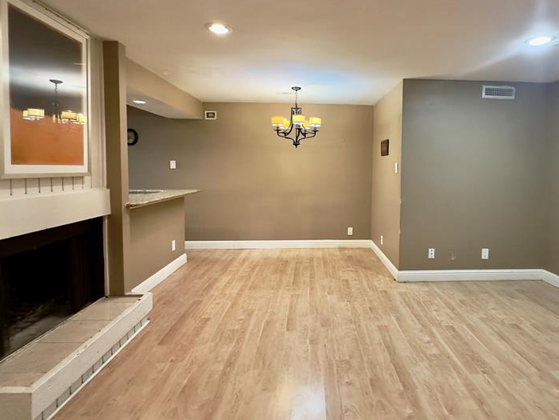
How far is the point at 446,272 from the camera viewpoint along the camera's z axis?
3.79m

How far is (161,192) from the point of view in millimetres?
4487

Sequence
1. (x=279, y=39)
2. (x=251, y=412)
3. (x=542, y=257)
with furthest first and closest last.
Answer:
(x=542, y=257)
(x=279, y=39)
(x=251, y=412)

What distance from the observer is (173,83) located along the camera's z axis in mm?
4315

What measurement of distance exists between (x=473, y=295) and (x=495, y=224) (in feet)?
3.37

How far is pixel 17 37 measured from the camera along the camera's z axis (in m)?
2.08

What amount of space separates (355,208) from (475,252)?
7.21 ft

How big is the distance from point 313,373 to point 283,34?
259 cm

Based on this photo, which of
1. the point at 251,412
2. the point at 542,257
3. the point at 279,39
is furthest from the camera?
the point at 542,257

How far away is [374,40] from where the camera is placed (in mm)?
2367

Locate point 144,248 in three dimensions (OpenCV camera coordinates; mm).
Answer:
(-1472, 400, 3825)

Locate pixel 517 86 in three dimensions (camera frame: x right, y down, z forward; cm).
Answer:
(308, -160, 335)

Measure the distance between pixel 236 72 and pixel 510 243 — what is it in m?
4.11

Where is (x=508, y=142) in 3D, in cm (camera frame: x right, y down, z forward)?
(298, -87, 345)

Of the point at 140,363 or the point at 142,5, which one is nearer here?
the point at 142,5

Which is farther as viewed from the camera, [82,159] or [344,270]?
[344,270]

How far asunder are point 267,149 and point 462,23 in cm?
385

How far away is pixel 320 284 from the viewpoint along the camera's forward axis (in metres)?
3.94

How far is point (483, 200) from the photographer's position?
3597 millimetres

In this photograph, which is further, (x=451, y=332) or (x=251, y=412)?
(x=451, y=332)

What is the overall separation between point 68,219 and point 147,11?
165cm

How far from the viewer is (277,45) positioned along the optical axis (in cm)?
263

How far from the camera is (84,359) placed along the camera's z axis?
2.32 m
